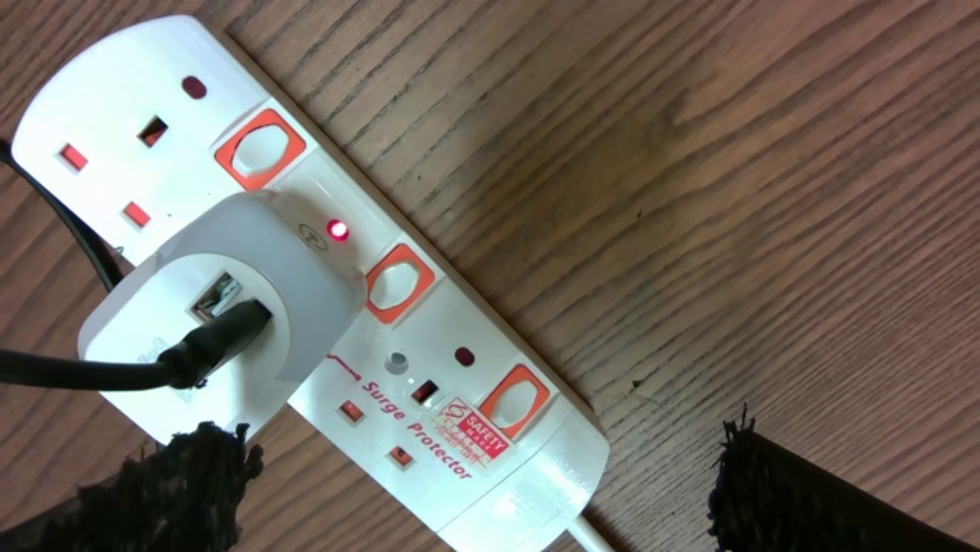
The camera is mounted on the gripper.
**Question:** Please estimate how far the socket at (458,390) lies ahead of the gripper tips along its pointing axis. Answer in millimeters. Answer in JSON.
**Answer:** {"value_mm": 57}

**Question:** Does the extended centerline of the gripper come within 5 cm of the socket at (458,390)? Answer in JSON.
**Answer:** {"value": true}

